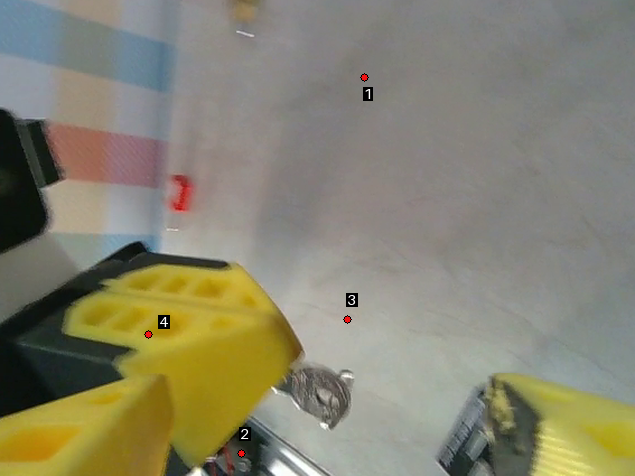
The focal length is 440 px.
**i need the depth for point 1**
15.4 inches

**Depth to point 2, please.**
19.9 inches

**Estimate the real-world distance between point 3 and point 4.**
11.7 inches

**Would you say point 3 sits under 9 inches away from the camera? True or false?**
false

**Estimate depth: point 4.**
4.4 inches

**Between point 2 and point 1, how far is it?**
16.7 inches

